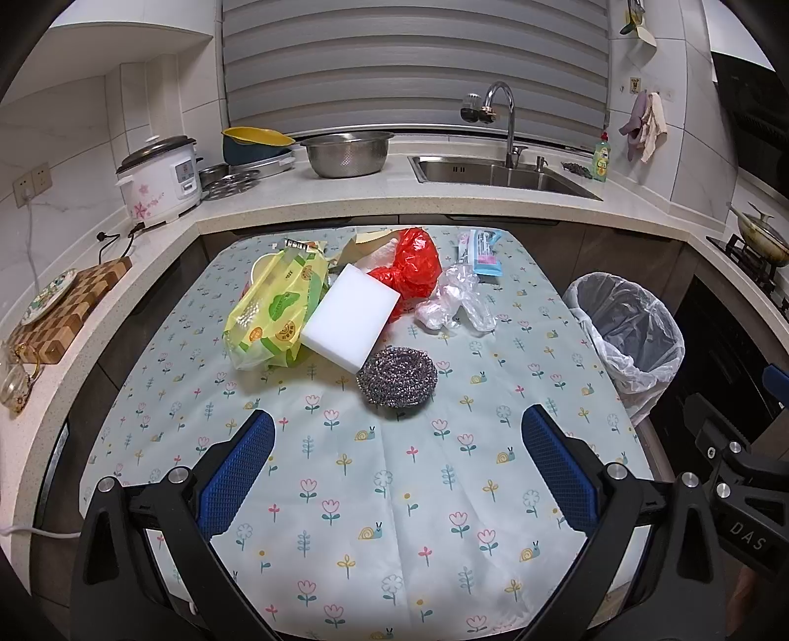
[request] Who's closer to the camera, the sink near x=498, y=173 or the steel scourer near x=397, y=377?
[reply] the steel scourer
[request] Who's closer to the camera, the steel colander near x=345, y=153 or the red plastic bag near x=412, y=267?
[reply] the red plastic bag
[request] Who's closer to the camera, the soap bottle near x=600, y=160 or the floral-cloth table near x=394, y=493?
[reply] the floral-cloth table
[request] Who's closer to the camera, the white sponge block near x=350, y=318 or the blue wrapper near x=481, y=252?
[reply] the white sponge block
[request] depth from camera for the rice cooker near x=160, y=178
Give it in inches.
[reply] 21.1 inches
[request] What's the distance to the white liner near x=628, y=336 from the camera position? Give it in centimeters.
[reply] 49.8 centimeters
